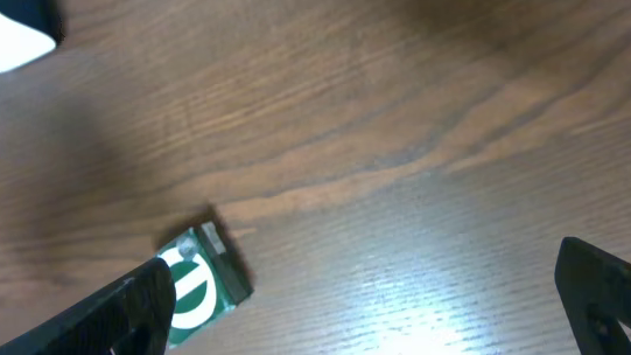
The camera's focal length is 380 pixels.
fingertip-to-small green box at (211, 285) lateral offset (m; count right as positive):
-0.097
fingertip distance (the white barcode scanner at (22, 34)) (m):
0.359
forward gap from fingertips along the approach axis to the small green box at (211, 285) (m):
0.121
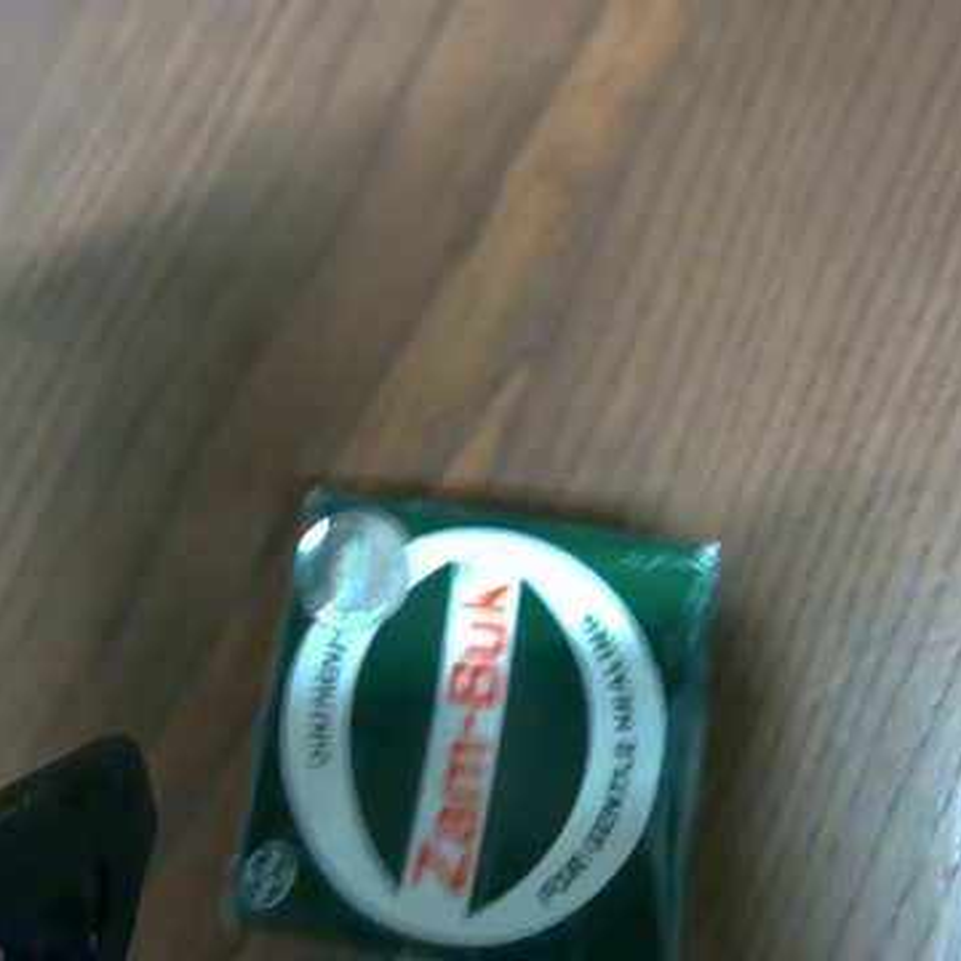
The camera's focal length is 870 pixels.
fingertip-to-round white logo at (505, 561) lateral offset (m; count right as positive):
-0.006
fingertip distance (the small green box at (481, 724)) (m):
0.028
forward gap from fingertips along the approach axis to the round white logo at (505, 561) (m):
0.036
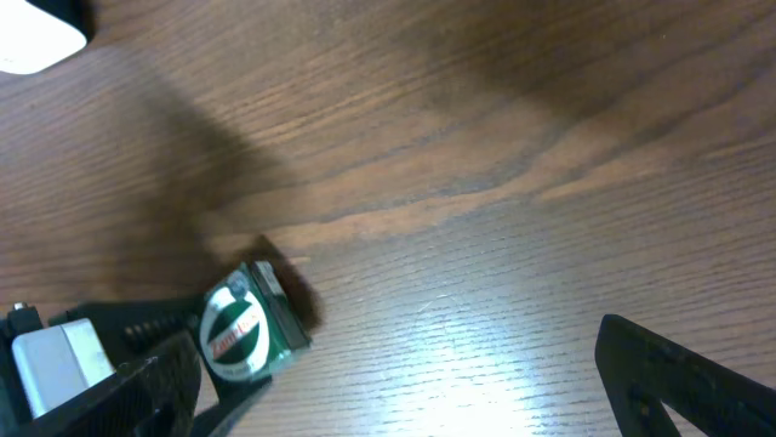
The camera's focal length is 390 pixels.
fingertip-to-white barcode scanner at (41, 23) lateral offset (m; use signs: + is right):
-0.237
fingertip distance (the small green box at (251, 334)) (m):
0.163
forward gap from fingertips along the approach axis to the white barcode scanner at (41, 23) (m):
0.225
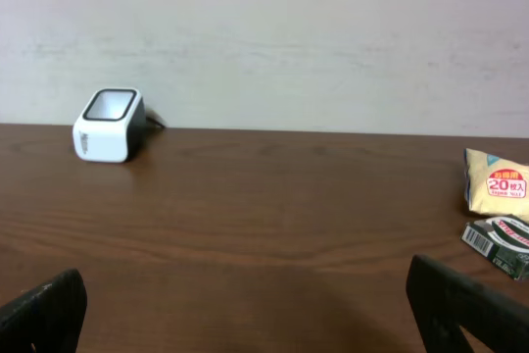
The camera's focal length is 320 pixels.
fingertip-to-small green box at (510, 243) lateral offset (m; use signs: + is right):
0.273
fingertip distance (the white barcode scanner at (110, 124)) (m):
0.449
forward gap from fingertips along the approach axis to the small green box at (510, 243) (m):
0.189
